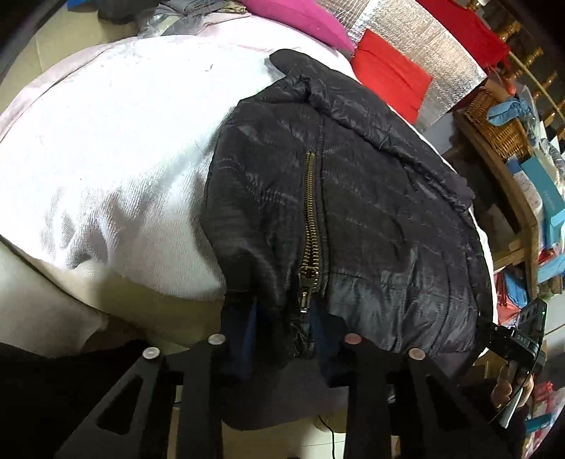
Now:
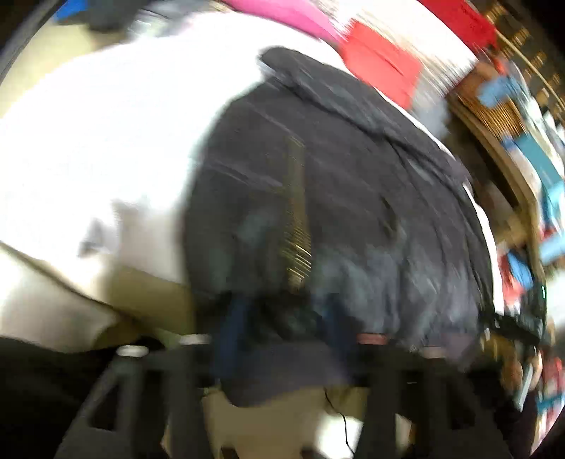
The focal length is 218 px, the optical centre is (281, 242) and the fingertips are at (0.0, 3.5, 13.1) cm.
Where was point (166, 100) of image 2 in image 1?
[175, 98]
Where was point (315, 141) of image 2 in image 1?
[328, 154]
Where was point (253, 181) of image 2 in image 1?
[266, 192]
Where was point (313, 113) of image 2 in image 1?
[325, 123]
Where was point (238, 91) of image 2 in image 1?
[248, 94]
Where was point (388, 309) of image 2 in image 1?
[394, 331]
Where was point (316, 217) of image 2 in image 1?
[331, 234]
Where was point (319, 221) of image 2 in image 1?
[333, 238]
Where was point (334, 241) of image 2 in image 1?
[347, 260]
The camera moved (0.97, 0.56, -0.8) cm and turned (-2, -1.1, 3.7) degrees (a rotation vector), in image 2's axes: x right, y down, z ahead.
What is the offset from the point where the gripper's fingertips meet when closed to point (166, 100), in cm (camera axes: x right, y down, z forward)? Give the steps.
Match in image 1: (175, 98)
Lens distortion: too large to triangulate
Depth by eye ≈ 17.7 cm
Right of the camera ≈ -12.8 cm
Down from the camera ≈ -15.7 cm
From the fingertips = (right, down, depth) − fingertips = (-12.8, -15.7, 17.7) − (0.0, 3.5, 13.1) = (-12.8, -19.2, 4.6) cm
If I closed now, would that point be between the fingertips? no
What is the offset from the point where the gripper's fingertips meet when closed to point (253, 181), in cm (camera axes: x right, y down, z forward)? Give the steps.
Match in image 1: (266, 192)
Lens distortion: small
With the camera's turn undone = (266, 192) rotated by (2, 1.1, -3.7) degrees = (267, 185)
Parallax in x = 267 − 253 = 14 px
Pixels from centre = 267 − 281 = -14 px
Depth = (focal length × move right − pixels from centre × move ahead) ÷ parallax = (218 × 0.97 − (-14) × (-0.8)) ÷ 14 = (211.46 − 11.2) ÷ 14 = 200.26 ÷ 14 = 14.3 cm
Right of the camera = (x − centre x) × depth ÷ focal length = (253 − 281) × 14.3 ÷ 218 = -1.8 cm
Down from the camera = (y − centre y) × depth ÷ focal length = (181 − 242) × 14.3 ÷ 218 = -4.0 cm
From the fingertips = (right, down, depth) − fingertips = (-1.8, -4.0, 14.3) − (0.0, 3.5, 13.1) = (-1.8, -7.5, 1.2) cm
If I closed now, would that point be between the fingertips? no
